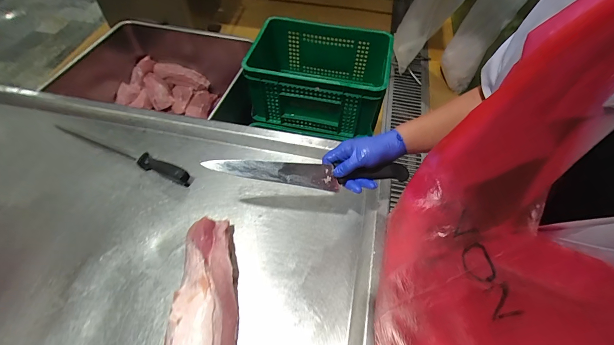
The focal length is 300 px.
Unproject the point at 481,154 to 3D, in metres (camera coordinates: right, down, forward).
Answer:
(0.153, -0.016, 0.260)

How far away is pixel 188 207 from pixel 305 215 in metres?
0.253

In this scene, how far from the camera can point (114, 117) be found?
0.738 m

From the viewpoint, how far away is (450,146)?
0.311 meters

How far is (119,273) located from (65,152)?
0.357 metres

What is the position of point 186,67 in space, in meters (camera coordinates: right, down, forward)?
(-0.567, -0.494, 1.393)

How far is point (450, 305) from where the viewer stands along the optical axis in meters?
0.261

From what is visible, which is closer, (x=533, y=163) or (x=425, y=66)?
(x=533, y=163)

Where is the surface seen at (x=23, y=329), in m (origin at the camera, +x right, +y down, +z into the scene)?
(-0.490, 0.271, 0.511)

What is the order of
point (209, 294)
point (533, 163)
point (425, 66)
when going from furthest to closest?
point (425, 66) → point (209, 294) → point (533, 163)

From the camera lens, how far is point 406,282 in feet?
1.122

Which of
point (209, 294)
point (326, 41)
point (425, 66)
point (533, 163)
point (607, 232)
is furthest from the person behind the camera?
point (425, 66)

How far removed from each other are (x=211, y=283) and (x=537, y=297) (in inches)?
17.73

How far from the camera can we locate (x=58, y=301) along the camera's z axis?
1.748 ft

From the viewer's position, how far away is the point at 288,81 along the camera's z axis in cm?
103.2

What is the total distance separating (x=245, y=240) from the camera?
59.9 centimetres

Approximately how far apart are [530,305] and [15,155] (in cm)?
97.9

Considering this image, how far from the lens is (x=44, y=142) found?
2.330 ft

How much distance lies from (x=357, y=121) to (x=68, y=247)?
35.86 inches

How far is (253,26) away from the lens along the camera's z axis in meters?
2.651

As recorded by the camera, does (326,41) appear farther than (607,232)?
Yes

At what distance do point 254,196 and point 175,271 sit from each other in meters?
0.211

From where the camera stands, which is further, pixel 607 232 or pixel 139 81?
pixel 139 81
